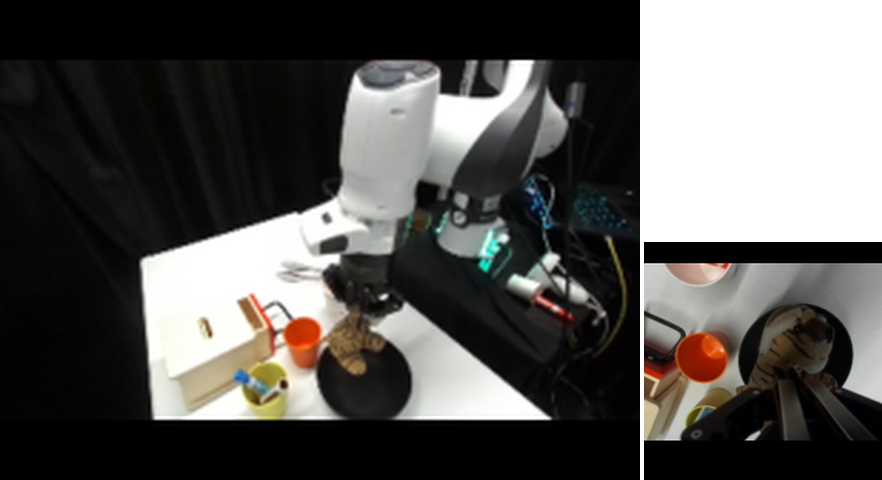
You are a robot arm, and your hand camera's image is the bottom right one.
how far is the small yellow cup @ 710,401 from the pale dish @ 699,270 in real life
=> 0.227 meters.
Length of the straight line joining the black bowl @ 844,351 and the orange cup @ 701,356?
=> 0.249 meters.
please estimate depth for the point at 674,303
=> 0.302 meters.
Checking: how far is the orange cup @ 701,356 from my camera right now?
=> 0.314 meters.
